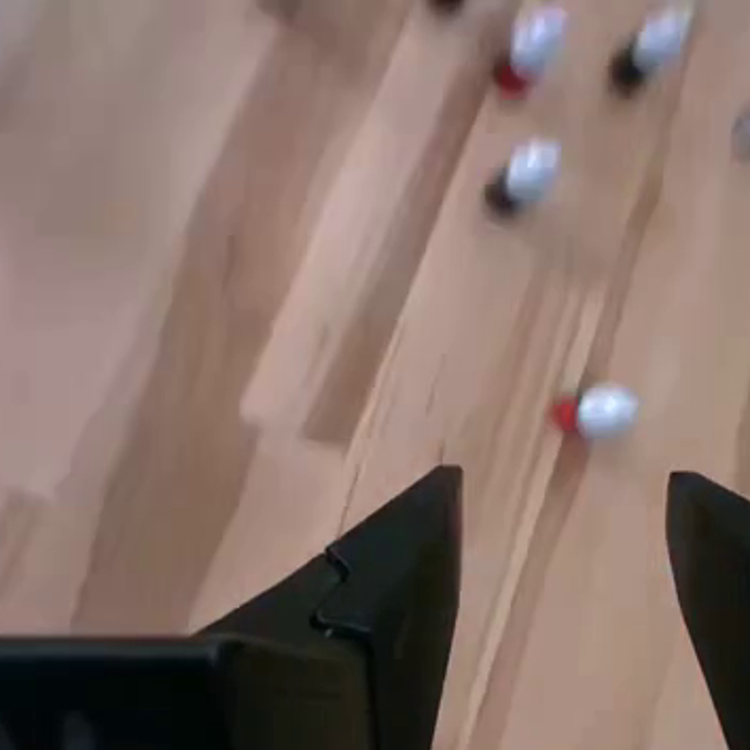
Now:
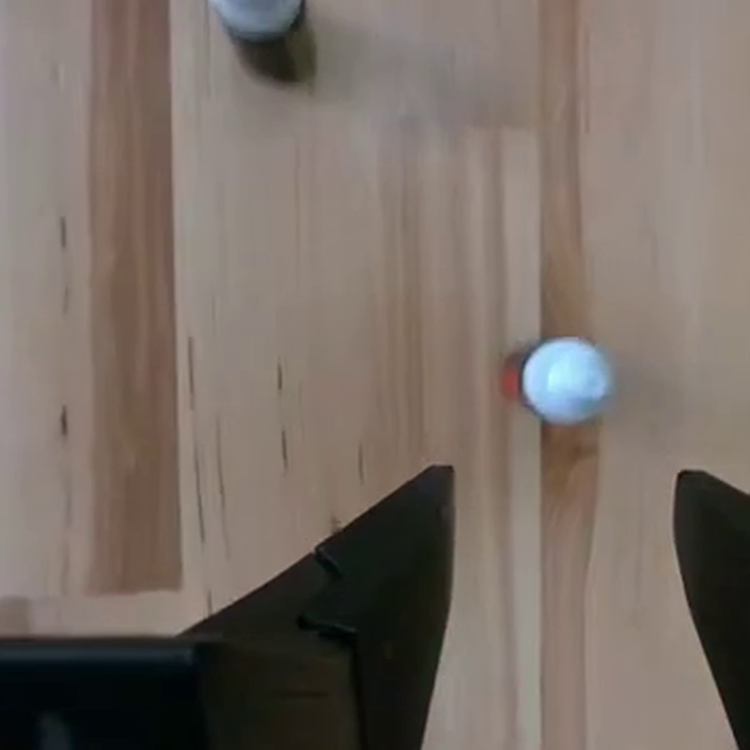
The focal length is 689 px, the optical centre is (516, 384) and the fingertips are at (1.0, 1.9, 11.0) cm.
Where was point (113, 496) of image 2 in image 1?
[335, 382]
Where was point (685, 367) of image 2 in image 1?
[640, 437]
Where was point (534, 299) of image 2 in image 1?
[581, 366]
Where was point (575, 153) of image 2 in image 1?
[623, 299]
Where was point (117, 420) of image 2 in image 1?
[352, 346]
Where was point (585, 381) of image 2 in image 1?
[618, 409]
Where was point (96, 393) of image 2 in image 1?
[347, 327]
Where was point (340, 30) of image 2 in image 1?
[537, 208]
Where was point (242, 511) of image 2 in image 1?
[395, 428]
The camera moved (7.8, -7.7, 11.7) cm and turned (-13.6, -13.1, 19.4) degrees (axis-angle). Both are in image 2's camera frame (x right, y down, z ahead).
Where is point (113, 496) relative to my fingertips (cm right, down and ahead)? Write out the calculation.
Same point in image 1: (335, 382)
Lens distortion: small
With the camera's turn undone = (335, 382) rotated by (13.6, 13.1, -19.4) degrees = (474, 255)
Parallax in x = 474 − 113 = 361 px
Pixels from centre = 474 − 516 = -42 px
Depth = (focal length × move right − pixels from centre × move ahead) / parallax = (689 × 7.8 − (-42) × 11.7) / 361 = (5374.2 − (-491.4)) / 361 = 5865.6 / 361 = 16.2 cm
Right of the camera = (x − centre x) × depth / focal length = (113 − 516) × 16.2 / 689 = -9.5 cm
Down from the camera = (y − centre y) × depth / focal length = (496 − 384) × 16.2 / 689 = 2.6 cm
Offset = (right, down, depth) − fingertips = (-9.5, 2.6, 16.2) − (1.0, 1.9, 11.0) = (-10.5, 0.7, 5.2) cm
Between the fingers? no
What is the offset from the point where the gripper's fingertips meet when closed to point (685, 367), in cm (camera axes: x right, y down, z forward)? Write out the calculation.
Same point in image 1: (640, 437)
Lens distortion: small
With the camera's turn undone = (640, 437) rotated by (13.6, 13.1, -19.4) degrees = (797, 196)
Parallax in y = 196 − 367 = -171 px
Pixels from centre = 196 − 384 = -188 px
Depth = (focal length × move down − pixels from centre × move ahead) / parallax = (689 × (-7.7) − (-188) × 11.7) / (-171) = (-5305.3 − (-2199.6)) / (-171) = -3105.7 / (-171) = 18.2 cm
Right of the camera = (x − centre x) × depth / focal length = (685 − 516) × 18.2 / 689 = 4.5 cm
Down from the camera = (y − centre y) × depth / focal length = (367 − 384) × 18.2 / 689 = -0.4 cm
Offset = (right, down, depth) − fingertips = (4.5, -0.4, 18.2) − (1.0, 1.9, 11.0) = (3.5, -2.3, 7.2) cm
Between the fingers? no
